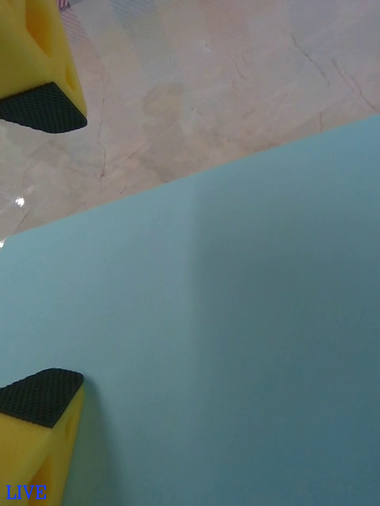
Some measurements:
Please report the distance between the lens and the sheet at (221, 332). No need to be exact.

approximately 81 millimetres

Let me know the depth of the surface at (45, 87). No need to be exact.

approximately 71 millimetres

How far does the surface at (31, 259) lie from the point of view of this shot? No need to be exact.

approximately 136 millimetres

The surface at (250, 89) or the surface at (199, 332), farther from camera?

the surface at (250, 89)

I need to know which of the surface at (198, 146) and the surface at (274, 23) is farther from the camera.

the surface at (274, 23)

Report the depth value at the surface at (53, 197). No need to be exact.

approximately 162 millimetres

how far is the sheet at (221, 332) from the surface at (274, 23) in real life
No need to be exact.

approximately 199 millimetres

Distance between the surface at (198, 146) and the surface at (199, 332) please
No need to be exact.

approximately 87 millimetres

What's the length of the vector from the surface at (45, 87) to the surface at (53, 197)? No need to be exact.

approximately 99 millimetres

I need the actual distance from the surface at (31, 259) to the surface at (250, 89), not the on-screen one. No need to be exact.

approximately 130 millimetres

